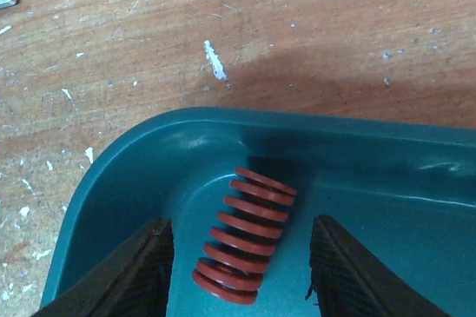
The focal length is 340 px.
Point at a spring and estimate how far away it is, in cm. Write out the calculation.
Location: (245, 239)
Edge pixels: (219, 297), (269, 177)
Size in pixels = sqrt((269 - 219)**2 + (297 - 177)**2) = 130 px
Physical size ~ 5.1 cm
Distance = focal length * physical size / size in pixels = 340 * 5.1 / 130 = 13.3 cm
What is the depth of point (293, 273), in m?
0.155
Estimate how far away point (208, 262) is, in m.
0.139
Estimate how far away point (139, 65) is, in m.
0.203
